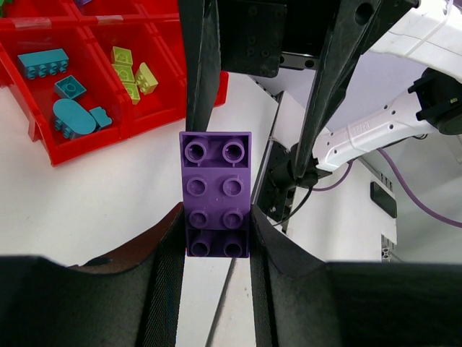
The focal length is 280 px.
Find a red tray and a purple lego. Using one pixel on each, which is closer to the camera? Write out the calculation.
Red tray: at (138, 25), depth ≈ 48.6 cm
Purple lego: at (215, 158), depth ≈ 12.9 cm
Depths: 12.9 < 48.6
Answer: purple lego
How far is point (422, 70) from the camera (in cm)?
66.2
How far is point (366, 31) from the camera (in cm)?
13.4
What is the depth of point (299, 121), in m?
0.81
